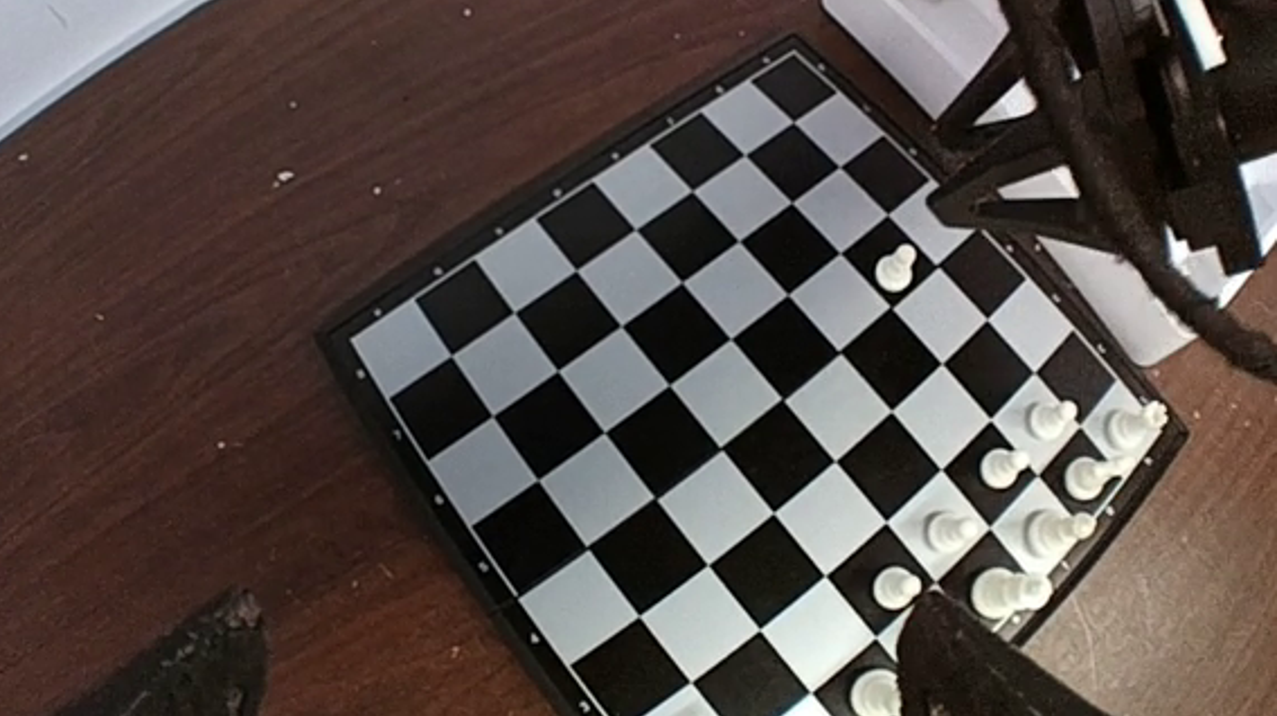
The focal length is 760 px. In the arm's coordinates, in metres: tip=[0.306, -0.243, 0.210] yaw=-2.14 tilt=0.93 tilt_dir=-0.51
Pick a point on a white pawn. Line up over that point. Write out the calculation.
White pawn: at (1003, 591)
Spot straight below the gripper: (620, 639)
Error right in the picture: about 0.147 m
Error up in the picture: about 0.005 m
Picture right, in the arm's axes = (cos(yaw), sin(yaw)) = (cos(-2.14), sin(-2.14)) = (-0.539, -0.842)
Picture up, in the arm's axes = (-sin(yaw), cos(yaw)) = (0.842, -0.539)
Move = error right * picture right + error up * picture up = 0.147 * (-0.539, -0.842) + 0.005 * (0.842, -0.539) = (-0.075, -0.126) m
Goal = tip + move = (0.306, -0.243) + (-0.075, -0.126) = (0.231, -0.369) m
Distance to move = sqrt((-0.075)^2 + (-0.126)^2) = 0.147 m
Lined up before moving (within 0.02 m)? 0.147 >= 0.02, so no
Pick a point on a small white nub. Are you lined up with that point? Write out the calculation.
Small white nub: at (1048, 419)
Spot straight below the gripper: (620, 639)
Error right in the picture: about 0.175 m
Error up in the picture: about 0.069 m
Picture right, in the arm's axes = (cos(yaw), sin(yaw)) = (cos(-2.14), sin(-2.14)) = (-0.539, -0.842)
Picture up, in the arm's axes = (-sin(yaw), cos(yaw)) = (0.842, -0.539)
Move = error right * picture right + error up * picture up = 0.175 * (-0.539, -0.842) + 0.069 * (0.842, -0.539) = (-0.036, -0.185) m
Goal = tip + move = (0.306, -0.243) + (-0.036, -0.185) = (0.270, -0.428) m
Distance to move = sqrt((-0.036)^2 + (-0.185)^2) = 0.188 m
Lined up (within 0.02 m)? 0.188 >= 0.02, so no
